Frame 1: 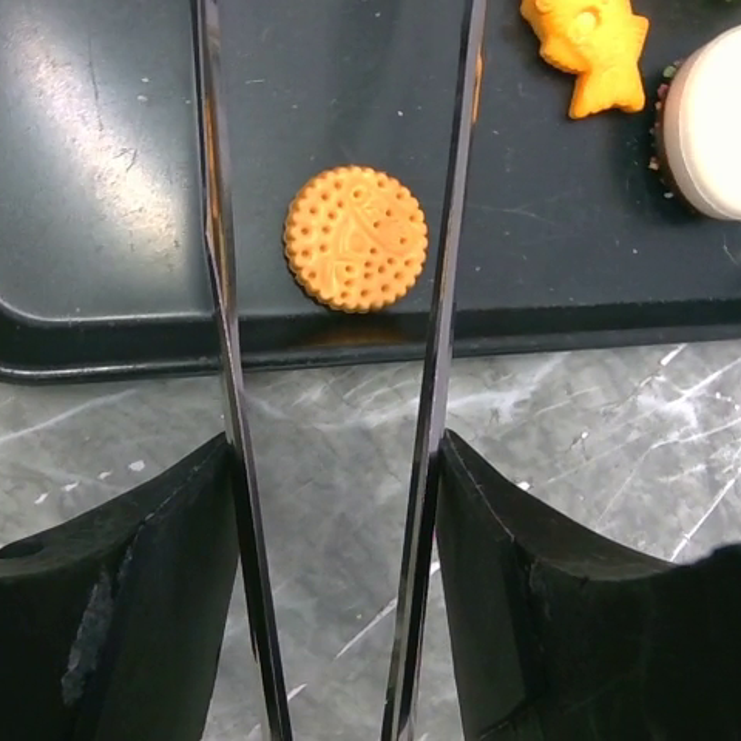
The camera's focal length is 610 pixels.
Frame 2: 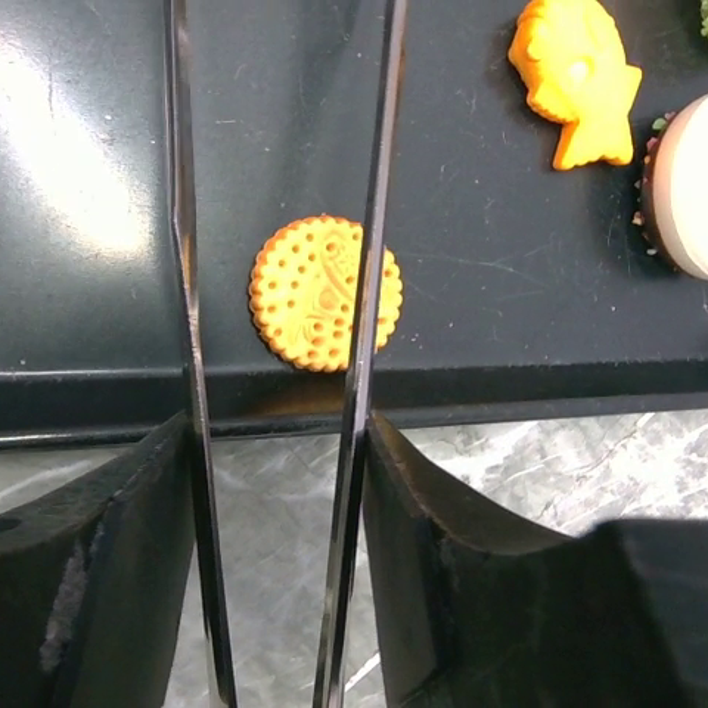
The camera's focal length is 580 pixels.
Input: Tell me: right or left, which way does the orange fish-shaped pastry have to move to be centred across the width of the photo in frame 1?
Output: left
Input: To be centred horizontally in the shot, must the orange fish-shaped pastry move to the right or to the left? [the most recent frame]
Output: left
